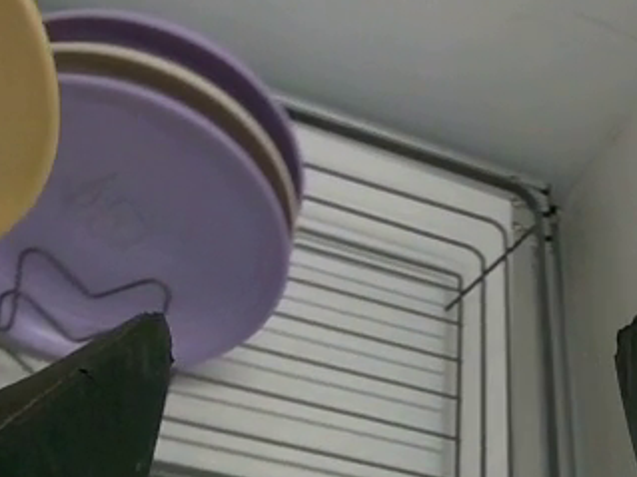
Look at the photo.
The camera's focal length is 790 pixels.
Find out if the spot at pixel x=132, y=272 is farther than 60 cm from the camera no
